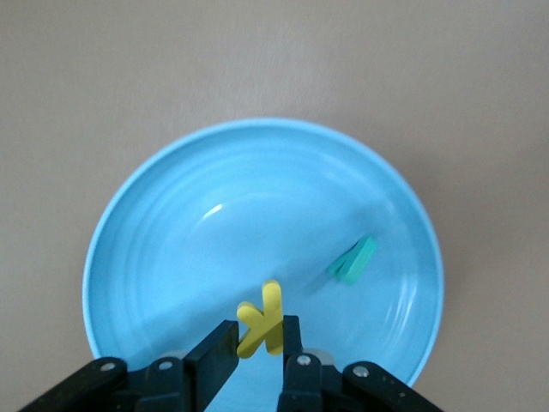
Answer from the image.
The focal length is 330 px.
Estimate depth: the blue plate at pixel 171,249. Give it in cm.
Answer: The depth is 19.4 cm.
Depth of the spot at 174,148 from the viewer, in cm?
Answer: The camera is 17.3 cm from the spot at 174,148.
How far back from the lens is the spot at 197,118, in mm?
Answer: 192 mm, roughly.
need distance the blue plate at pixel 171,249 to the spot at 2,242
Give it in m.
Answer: About 0.101 m, straight-line.
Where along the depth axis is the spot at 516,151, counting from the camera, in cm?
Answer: That's 20.6 cm.
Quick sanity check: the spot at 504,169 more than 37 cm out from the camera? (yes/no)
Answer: No
